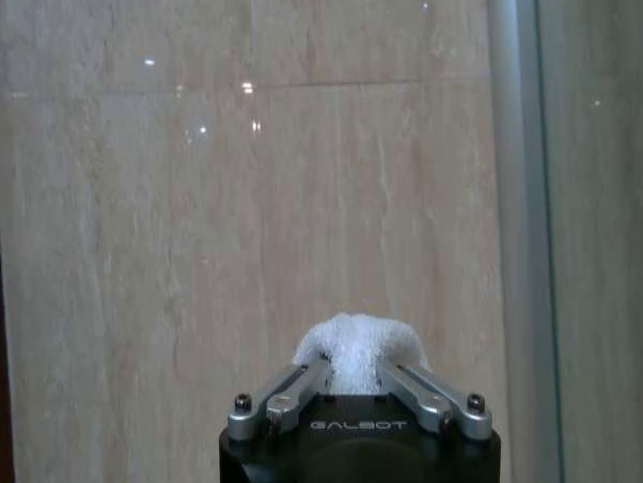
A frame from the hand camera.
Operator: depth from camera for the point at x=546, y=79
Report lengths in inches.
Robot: 13.5 in
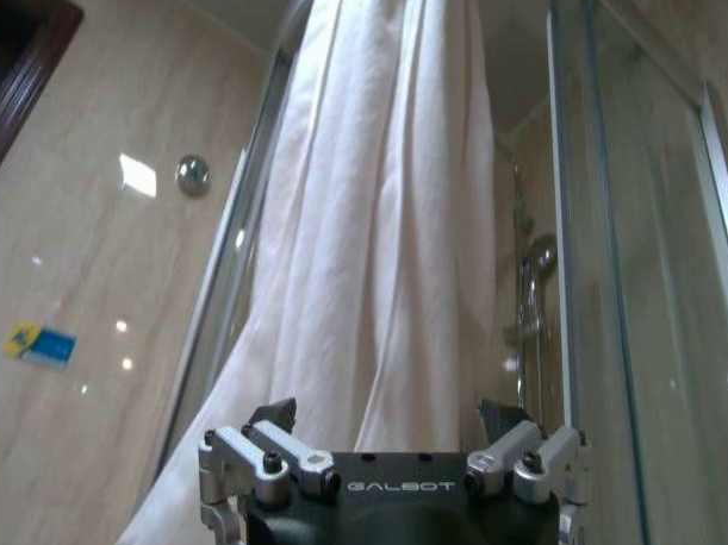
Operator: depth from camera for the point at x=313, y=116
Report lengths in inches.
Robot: 21.4 in
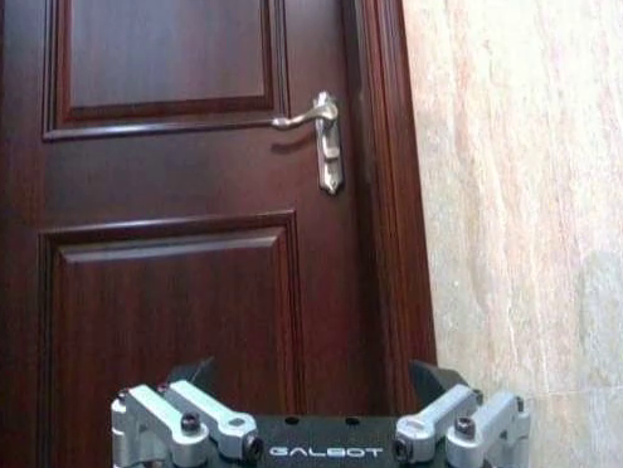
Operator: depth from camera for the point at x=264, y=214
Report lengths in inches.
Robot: 28.5 in
